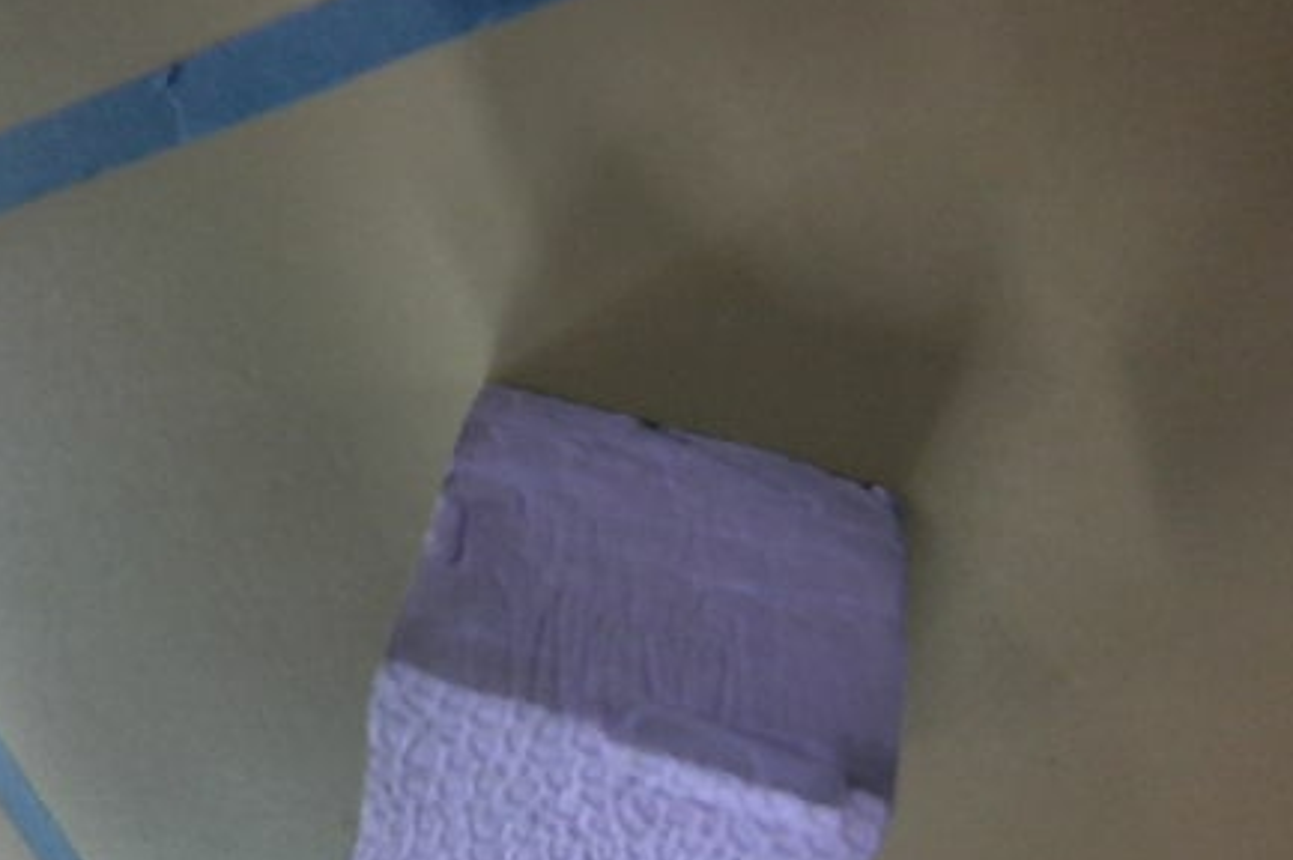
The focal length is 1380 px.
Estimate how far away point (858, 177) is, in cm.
16.2
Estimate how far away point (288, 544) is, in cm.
21.1
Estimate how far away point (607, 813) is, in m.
0.14
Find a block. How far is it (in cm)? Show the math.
Position in the image: (637, 774)
Endpoints: (382, 669), (881, 832)
Size in the image = sqrt((881 - 382)**2 + (832 - 669)**2) = 525 px
Physical size ~ 5.2 cm
Distance = focal length * physical size / size in the image = 1380 * 5.2 / 525 = 13.7 cm
